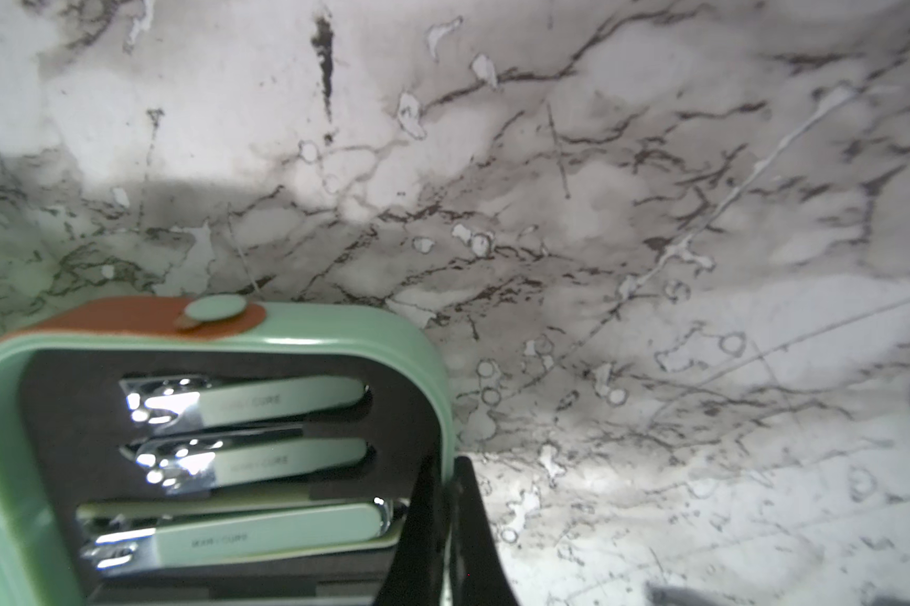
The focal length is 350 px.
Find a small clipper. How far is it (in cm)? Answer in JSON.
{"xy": [187, 403], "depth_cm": 8.0}
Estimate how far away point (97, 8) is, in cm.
8.8
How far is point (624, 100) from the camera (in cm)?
7.5
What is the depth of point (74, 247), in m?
0.108
